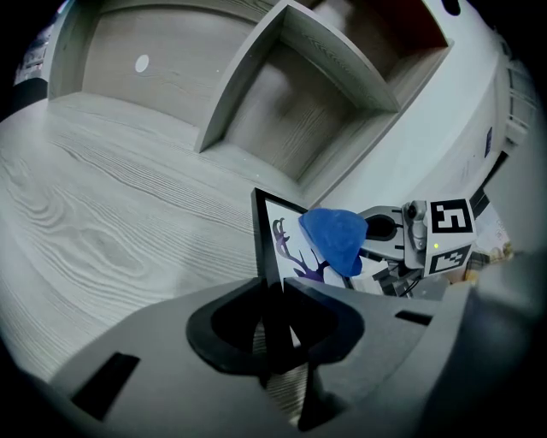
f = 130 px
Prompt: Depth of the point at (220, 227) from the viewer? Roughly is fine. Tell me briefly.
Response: Relative to the camera, the point at (220, 227) sits at a depth of 13 cm.

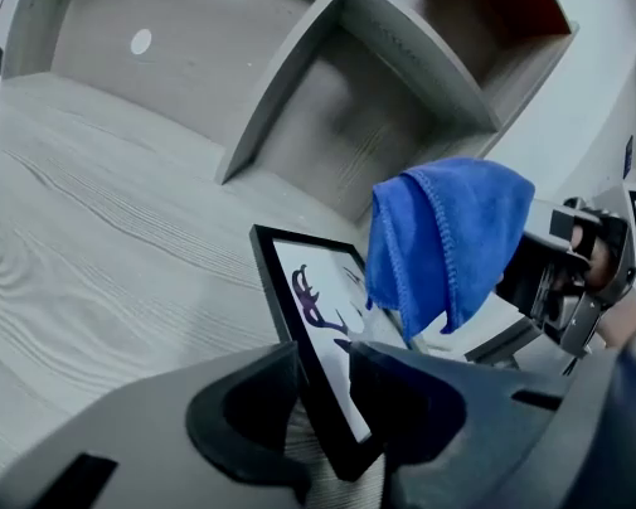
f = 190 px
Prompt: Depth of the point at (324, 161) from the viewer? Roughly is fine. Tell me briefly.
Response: Relative to the camera, the point at (324, 161) sits at a depth of 32 cm.

